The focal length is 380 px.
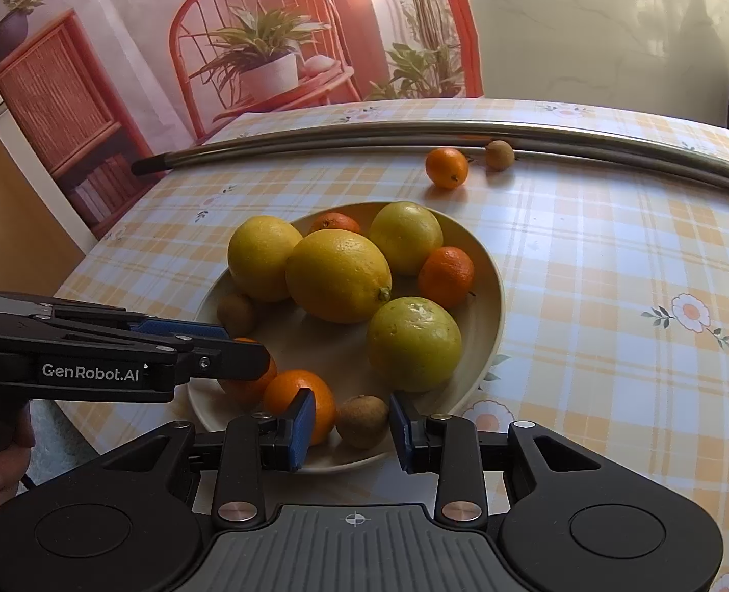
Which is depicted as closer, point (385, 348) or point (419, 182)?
point (385, 348)

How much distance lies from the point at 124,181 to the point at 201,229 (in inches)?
18.16

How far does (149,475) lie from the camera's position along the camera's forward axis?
58 mm

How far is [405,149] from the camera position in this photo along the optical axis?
1.245 ft

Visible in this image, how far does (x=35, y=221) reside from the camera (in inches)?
32.80

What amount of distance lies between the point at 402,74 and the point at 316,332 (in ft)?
3.155

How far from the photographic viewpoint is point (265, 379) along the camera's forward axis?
0.188 metres

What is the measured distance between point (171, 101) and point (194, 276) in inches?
22.04

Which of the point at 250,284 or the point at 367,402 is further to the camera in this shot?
the point at 250,284

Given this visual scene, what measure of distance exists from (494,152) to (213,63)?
667 mm

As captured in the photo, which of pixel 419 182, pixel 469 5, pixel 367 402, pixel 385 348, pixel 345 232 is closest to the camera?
pixel 367 402

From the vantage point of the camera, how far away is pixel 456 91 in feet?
3.469

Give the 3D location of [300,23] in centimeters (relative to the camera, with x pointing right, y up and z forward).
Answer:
(-14.1, 63.1, 70.4)

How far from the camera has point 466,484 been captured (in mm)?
64

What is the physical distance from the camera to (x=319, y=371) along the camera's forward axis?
0.217 m

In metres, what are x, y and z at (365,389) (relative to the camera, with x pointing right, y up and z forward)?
(0.001, -0.050, 0.200)

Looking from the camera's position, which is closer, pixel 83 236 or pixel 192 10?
pixel 192 10

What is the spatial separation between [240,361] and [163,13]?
2.550ft

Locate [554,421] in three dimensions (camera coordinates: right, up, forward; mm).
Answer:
(95, -61, 165)

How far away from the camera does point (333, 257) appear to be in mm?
203

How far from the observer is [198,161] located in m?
0.518

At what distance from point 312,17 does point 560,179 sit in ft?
2.464

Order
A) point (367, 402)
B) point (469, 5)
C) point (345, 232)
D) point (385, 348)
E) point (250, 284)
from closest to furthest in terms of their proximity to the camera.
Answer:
point (367, 402), point (385, 348), point (345, 232), point (250, 284), point (469, 5)
